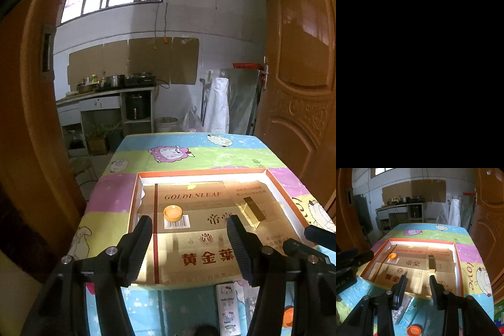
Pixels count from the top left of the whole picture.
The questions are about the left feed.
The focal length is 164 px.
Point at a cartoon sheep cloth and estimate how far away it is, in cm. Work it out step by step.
Pixel: (171, 152)
Edges: (151, 155), (191, 153)
Size in the image = sqrt((191 - 151)^2 + (155 - 153)^2) = 40 px
Actual size: about 11.7 cm
Distance from the camera = focal length * actual size / size in the image = 164 * 11.7 / 40 = 48.0 cm
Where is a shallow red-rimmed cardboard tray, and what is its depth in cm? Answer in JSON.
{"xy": [283, 193], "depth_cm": 30.3}
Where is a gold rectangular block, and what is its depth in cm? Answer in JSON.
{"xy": [253, 212], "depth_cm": 26.3}
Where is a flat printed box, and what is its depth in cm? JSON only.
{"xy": [226, 306], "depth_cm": 14.8}
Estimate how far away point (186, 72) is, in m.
1.772
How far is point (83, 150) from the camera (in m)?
1.664
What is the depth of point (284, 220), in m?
0.273
